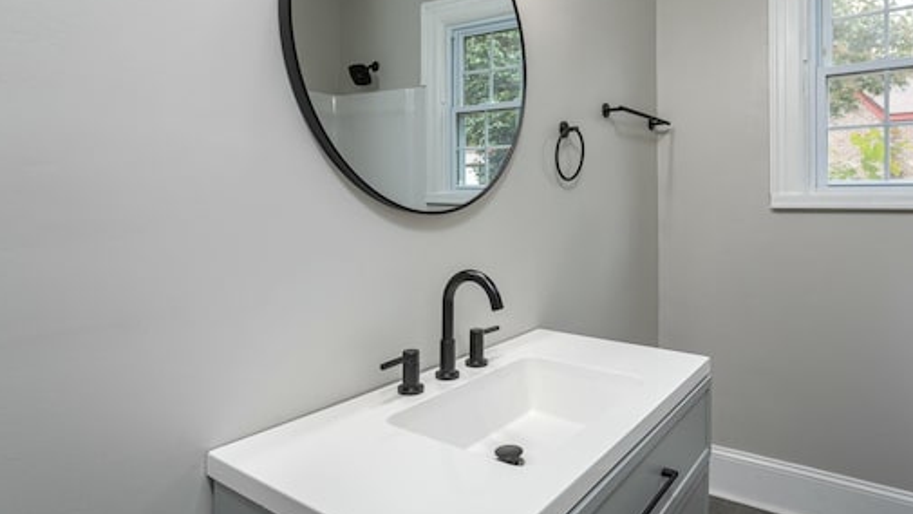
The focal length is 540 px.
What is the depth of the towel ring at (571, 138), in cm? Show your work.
Opposite edges: (571, 123), (566, 183)
Actual size: about 19.4 cm
Size in the image = sqrt((571 - 566)^2 + (183 - 123)^2) = 60 px
Depth = focal length * actual size / size in the image = 540 * 19.4 / 60 = 174.6 cm
